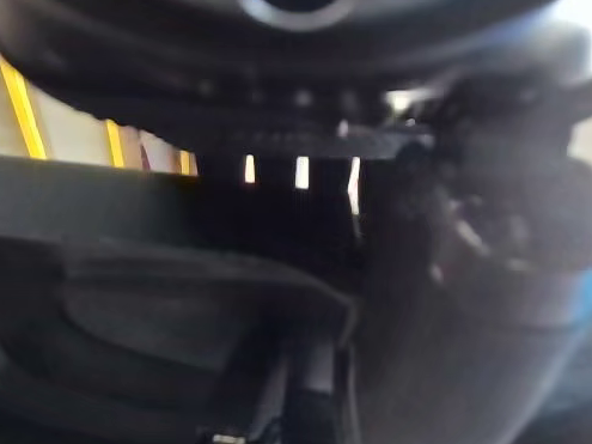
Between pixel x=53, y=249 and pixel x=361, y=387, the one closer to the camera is pixel x=361, y=387.
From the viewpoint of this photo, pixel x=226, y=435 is 9.1 centimeters away.
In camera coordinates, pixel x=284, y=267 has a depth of 8.2 centimeters.
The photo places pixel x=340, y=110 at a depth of 5.1 centimeters.
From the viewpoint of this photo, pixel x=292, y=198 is 9.0 centimeters away.
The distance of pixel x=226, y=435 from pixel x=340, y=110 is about 8.5 centimeters.
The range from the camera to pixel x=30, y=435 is 15.1 centimeters.
